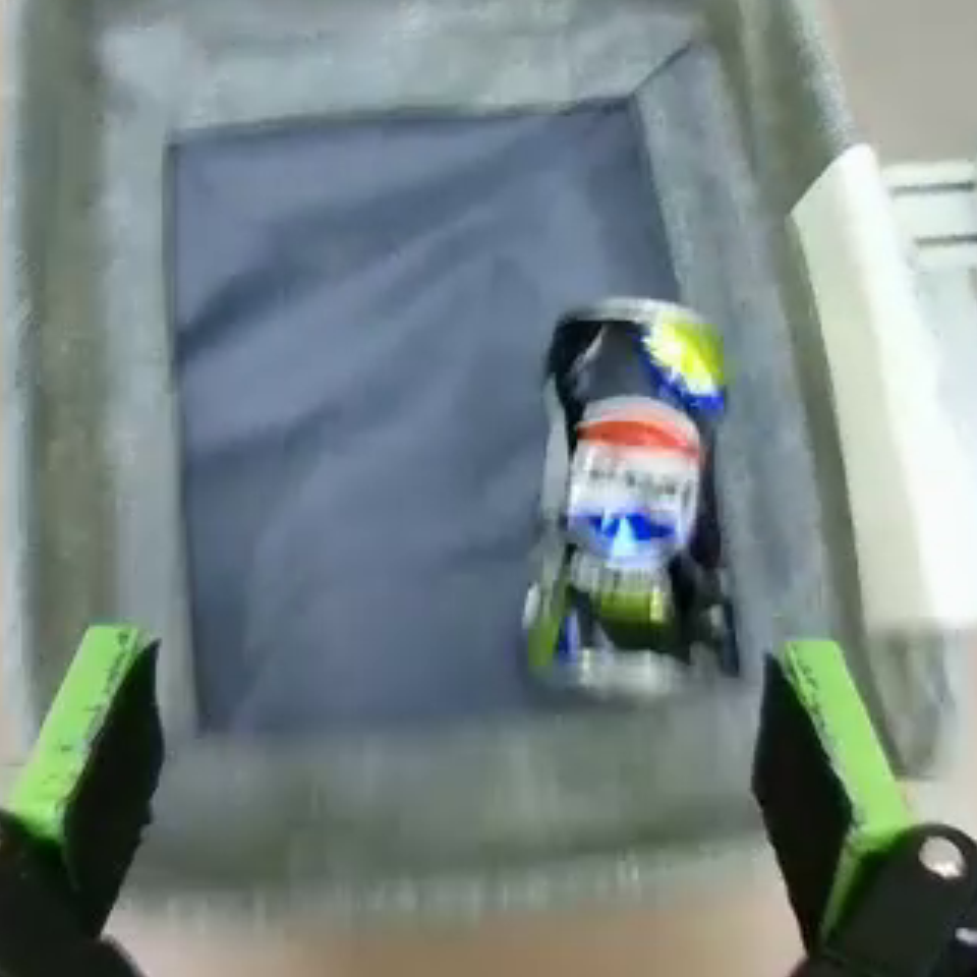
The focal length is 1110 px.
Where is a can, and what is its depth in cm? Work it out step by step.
Position in the image: (630, 609)
Endpoints: (631, 300), (631, 694)
Size in pixels = 694 − 300 = 394 px
Physical size ≈ 10.7 cm
Depth = focal length × physical size ÷ size in pixels = 1110 × 10.7 ÷ 394 = 30.1 cm
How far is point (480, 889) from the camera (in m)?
0.22
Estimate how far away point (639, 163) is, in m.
0.36
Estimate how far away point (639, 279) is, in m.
0.35
